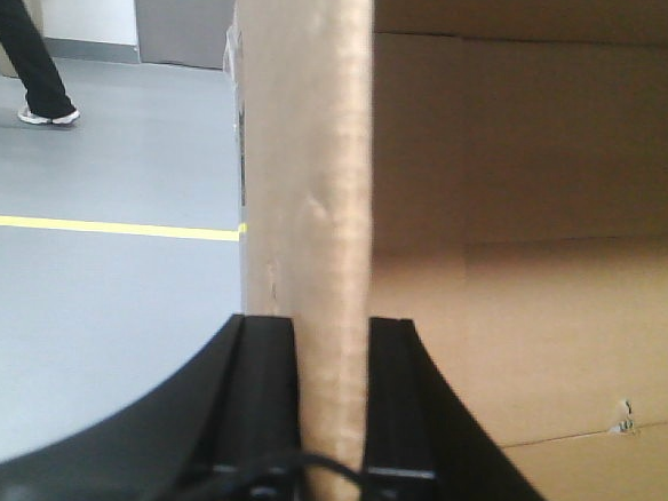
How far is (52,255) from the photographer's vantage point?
1.751 m

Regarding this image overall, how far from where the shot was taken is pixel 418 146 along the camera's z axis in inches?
13.44

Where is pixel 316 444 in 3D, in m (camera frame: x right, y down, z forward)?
(-0.003, 0.030, 0.089)

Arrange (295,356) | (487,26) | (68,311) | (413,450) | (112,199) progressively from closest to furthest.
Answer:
1. (413,450)
2. (295,356)
3. (487,26)
4. (68,311)
5. (112,199)

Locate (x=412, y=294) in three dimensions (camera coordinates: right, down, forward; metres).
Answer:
(0.047, 0.026, 0.348)

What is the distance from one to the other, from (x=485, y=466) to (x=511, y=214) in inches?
12.11

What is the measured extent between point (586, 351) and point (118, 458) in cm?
35.5

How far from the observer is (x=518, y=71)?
13.99 inches

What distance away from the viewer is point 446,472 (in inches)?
2.88

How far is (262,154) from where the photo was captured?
0.551 ft

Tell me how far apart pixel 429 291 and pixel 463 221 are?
49 millimetres

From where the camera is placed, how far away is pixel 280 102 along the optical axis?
0.135 m

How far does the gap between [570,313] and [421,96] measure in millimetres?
164

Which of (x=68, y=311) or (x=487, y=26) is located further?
(x=68, y=311)

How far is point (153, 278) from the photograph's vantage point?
1575 mm

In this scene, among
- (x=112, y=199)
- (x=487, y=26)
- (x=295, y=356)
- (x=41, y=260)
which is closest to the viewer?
(x=295, y=356)

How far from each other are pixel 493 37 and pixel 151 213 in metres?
2.107

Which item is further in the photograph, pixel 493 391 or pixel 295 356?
pixel 493 391

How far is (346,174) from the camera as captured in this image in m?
0.096

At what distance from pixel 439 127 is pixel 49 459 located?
312 millimetres

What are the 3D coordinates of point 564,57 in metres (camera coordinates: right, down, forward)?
(0.143, -0.120, 0.362)

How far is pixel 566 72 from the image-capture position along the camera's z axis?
14.35 inches

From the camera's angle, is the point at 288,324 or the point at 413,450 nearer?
the point at 413,450
